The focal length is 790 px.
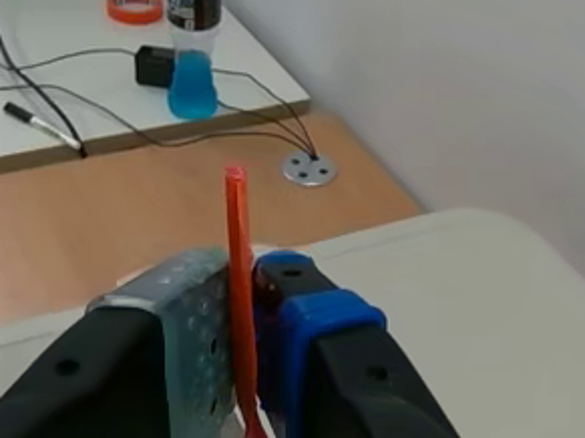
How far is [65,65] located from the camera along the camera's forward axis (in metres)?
1.172

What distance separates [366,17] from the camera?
1028mm

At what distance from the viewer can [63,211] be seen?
0.937m

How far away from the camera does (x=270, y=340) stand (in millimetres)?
117

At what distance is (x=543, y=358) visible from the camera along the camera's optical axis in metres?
0.531

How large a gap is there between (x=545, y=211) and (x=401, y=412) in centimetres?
77.9

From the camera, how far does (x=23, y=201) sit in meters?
0.943

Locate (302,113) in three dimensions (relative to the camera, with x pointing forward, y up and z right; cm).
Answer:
(116.3, 15.3, 1.5)

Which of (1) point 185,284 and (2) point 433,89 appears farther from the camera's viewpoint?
(2) point 433,89

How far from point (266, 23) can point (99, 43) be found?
0.264 metres

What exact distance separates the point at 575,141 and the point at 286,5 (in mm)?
590

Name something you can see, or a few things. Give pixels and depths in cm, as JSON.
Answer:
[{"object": "handle", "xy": [238, 290], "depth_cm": 12.2}, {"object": "bottle", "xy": [193, 57], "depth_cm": 106.6}]

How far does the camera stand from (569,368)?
0.526 meters

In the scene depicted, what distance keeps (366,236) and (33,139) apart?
0.581 metres

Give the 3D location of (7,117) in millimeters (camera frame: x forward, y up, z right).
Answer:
(1056, 133, -375)

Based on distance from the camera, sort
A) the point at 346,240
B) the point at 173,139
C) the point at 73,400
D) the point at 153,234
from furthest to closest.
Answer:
1. the point at 173,139
2. the point at 153,234
3. the point at 346,240
4. the point at 73,400

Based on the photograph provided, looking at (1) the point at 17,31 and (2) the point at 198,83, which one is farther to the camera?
(1) the point at 17,31

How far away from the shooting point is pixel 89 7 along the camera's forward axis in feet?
4.338
